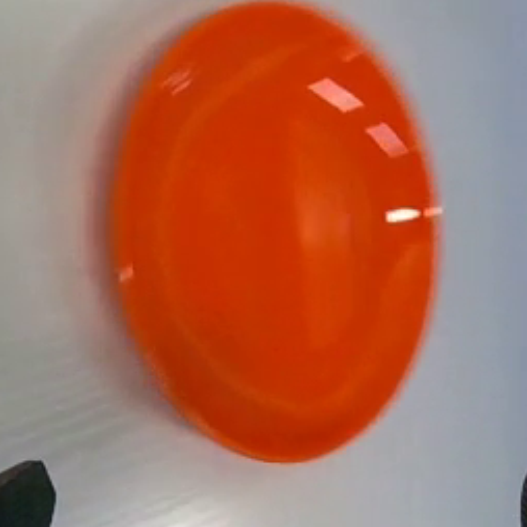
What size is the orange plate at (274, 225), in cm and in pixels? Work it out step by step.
Actual size ≈ 14.8 cm
Opposite edges: (251, 456), (296, 6)
Size in the image = √((296 − 251)² + (456 − 6)²) = 452 px
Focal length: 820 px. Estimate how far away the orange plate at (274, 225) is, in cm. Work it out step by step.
Depth = focal length × actual size ÷ size in the image = 820 × 14.8 ÷ 452 = 26.8 cm
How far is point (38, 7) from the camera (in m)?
0.216
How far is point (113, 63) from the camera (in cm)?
23.4
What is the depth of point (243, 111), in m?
0.263
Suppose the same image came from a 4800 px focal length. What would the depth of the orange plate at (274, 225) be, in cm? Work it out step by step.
Depth = focal length × actual size ÷ size in the image = 4800 × 14.8 ÷ 452 = 157.2 cm
